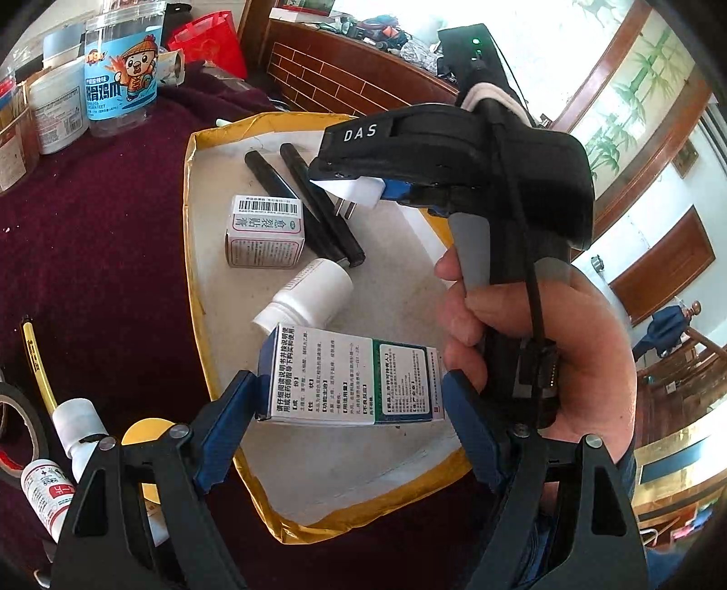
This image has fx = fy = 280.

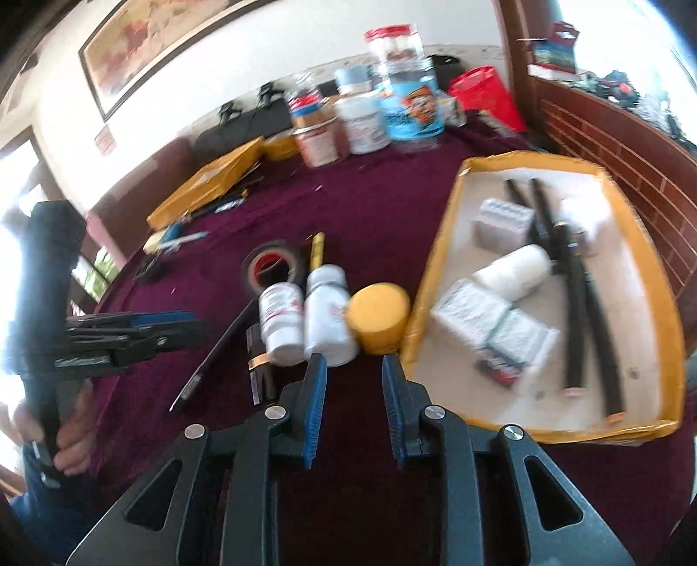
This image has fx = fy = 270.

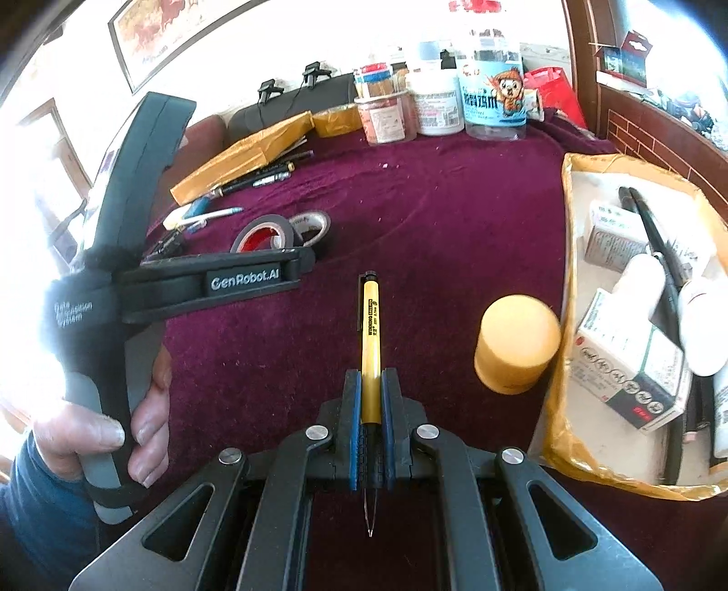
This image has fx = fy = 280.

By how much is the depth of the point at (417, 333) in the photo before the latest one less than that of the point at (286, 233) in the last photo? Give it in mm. 35 millimeters.
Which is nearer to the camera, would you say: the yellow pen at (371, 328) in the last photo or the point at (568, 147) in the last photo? The yellow pen at (371, 328) in the last photo.
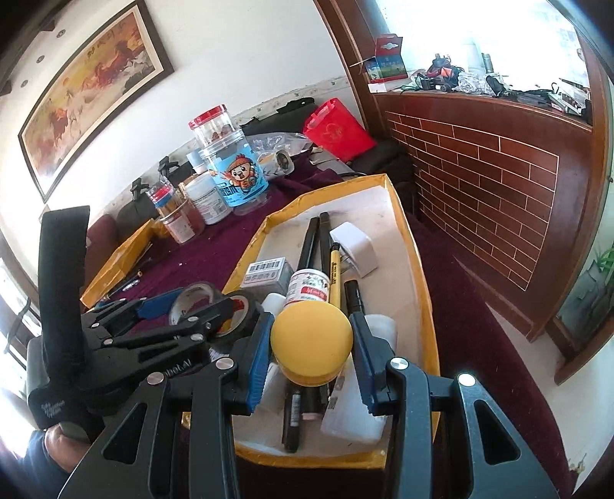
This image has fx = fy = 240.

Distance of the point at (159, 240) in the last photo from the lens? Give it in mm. About 610 millimeters.
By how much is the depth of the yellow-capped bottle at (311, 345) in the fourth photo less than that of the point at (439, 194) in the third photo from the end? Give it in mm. 195 millimeters.
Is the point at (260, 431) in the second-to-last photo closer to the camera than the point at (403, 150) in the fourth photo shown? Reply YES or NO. YES.
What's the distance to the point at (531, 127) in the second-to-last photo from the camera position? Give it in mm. About 310 millimeters.
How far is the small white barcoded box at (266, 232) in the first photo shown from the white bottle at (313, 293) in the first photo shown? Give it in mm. About 46 millimeters.
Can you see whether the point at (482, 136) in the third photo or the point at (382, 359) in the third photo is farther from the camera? The point at (482, 136) in the third photo.
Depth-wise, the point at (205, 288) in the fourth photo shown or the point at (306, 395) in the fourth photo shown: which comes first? The point at (306, 395) in the fourth photo shown.
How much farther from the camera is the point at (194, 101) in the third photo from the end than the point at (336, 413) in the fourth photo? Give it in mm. 1184 millimeters.
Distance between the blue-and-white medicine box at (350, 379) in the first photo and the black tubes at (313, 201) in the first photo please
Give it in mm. About 153 millimeters.
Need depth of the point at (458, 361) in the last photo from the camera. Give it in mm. About 138 millimeters.
